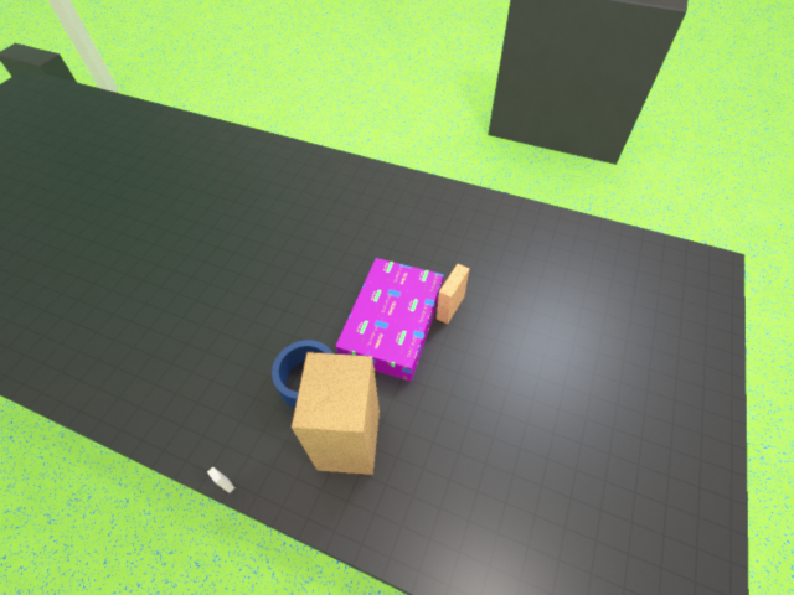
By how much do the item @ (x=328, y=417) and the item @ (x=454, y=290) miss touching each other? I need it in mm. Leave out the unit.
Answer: 189
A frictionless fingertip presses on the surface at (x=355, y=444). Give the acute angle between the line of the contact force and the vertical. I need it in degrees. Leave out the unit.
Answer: 90
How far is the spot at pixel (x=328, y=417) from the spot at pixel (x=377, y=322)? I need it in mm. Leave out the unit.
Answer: 246
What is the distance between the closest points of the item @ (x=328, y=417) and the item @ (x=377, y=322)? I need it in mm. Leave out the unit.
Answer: 61
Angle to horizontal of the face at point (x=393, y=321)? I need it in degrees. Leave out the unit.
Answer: 0
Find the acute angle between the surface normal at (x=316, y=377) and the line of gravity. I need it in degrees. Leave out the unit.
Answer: 0
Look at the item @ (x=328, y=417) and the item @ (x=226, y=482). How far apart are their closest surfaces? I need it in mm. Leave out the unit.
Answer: 114
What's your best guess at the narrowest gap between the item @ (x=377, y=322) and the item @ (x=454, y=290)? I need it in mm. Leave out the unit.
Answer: 7
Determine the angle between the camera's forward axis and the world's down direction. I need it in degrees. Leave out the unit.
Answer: 35
